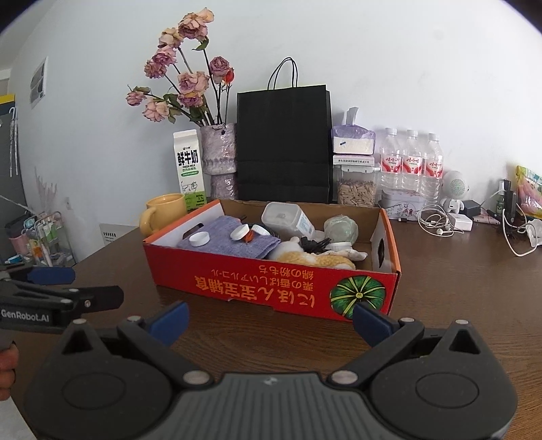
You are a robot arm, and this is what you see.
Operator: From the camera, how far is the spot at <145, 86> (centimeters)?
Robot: 77.4
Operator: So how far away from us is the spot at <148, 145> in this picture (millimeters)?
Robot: 885
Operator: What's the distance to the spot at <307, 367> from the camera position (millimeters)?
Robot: 217
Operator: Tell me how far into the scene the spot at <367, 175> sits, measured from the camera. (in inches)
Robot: 22.2
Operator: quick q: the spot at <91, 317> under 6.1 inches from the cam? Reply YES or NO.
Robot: NO
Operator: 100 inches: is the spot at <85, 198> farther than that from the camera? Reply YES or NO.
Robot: NO
